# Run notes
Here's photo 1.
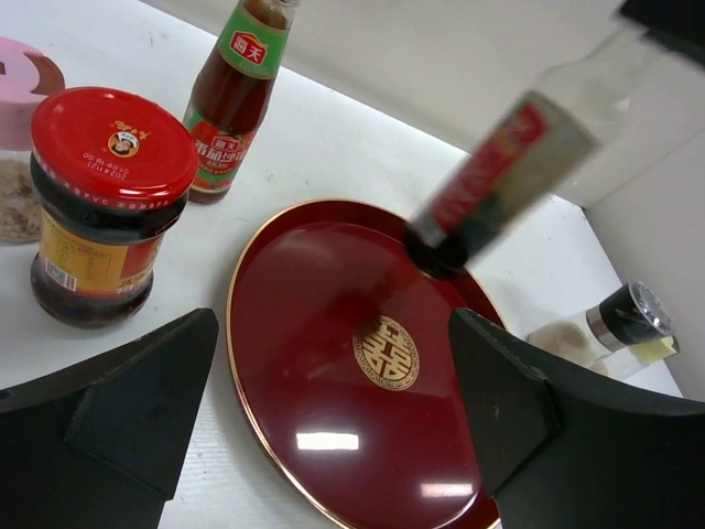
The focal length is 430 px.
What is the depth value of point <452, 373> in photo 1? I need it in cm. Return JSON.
{"estimate_cm": 40.5}

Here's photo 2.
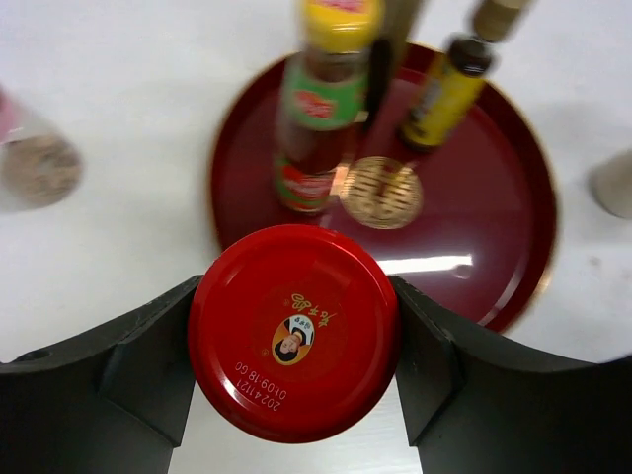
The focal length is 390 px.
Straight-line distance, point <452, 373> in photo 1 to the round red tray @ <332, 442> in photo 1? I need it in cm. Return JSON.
{"estimate_cm": 15.2}

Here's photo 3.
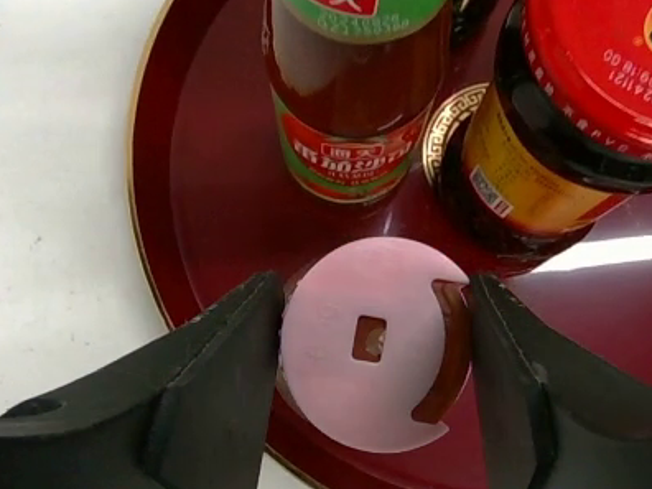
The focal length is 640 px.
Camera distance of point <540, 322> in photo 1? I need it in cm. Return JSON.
{"estimate_cm": 54.3}

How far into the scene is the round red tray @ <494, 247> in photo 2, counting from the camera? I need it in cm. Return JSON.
{"estimate_cm": 33.6}

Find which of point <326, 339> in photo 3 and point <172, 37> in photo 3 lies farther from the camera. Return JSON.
{"estimate": "point <172, 37> in photo 3"}

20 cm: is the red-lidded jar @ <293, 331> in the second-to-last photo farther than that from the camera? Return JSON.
{"estimate": false}

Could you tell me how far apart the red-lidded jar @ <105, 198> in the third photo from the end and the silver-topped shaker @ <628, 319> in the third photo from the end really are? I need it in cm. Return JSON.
{"estimate_cm": 45.0}

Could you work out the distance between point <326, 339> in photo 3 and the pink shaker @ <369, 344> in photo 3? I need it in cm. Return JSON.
{"estimate_cm": 0.9}

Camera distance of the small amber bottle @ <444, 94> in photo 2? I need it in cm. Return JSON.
{"estimate_cm": 28.0}

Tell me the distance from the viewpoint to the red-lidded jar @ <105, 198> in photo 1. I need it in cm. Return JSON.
{"estimate_cm": 17.3}

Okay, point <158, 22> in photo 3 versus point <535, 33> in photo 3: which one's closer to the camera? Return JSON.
{"estimate": "point <535, 33> in photo 3"}

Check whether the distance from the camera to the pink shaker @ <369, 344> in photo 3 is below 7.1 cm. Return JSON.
{"estimate": false}

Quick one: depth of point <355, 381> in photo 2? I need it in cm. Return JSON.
{"estimate_cm": 11.2}

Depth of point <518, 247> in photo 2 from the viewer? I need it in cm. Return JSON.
{"estimate_cm": 33.8}

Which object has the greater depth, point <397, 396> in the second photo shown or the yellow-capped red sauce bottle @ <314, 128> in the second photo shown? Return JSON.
{"estimate": "point <397, 396> in the second photo shown"}

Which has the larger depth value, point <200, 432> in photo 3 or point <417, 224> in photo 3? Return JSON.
{"estimate": "point <417, 224> in photo 3"}

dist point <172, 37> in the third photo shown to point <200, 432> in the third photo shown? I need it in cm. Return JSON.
{"estimate_cm": 21.0}

